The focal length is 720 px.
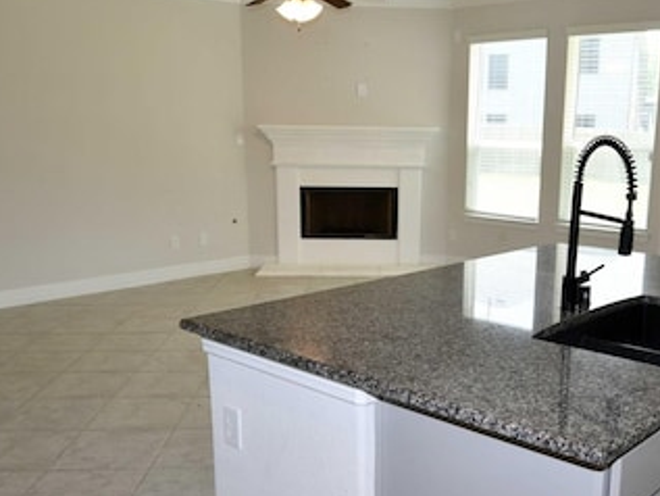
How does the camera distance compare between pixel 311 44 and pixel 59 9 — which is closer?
pixel 59 9

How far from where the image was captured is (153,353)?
4.85 meters

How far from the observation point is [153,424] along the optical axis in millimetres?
3679

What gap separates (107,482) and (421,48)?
219 inches

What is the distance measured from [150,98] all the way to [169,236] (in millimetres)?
1270

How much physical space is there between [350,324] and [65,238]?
502cm

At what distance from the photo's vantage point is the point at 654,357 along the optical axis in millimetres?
2215

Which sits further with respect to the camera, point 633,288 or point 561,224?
point 561,224

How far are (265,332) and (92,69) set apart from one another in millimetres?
5161

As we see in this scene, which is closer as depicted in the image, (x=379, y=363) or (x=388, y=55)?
(x=379, y=363)

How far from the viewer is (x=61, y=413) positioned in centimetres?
385

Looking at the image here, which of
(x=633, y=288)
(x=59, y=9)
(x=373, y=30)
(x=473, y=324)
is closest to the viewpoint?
(x=473, y=324)

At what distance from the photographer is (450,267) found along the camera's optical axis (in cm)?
277

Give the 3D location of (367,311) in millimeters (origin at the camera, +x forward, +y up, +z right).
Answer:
(2120, -190, 115)

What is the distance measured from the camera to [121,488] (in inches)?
119

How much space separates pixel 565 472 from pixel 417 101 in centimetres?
645

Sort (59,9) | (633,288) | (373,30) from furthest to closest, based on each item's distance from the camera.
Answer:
(373,30) → (59,9) → (633,288)

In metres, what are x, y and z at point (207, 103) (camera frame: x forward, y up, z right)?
(7.26, 1.39, -1.16)

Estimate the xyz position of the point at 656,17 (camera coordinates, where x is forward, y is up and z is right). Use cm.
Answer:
(576, 189, 269)

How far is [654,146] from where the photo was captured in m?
5.86

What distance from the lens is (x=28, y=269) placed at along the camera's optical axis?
6249 mm

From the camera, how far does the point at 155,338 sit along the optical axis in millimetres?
5179

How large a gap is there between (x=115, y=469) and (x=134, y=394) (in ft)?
3.04
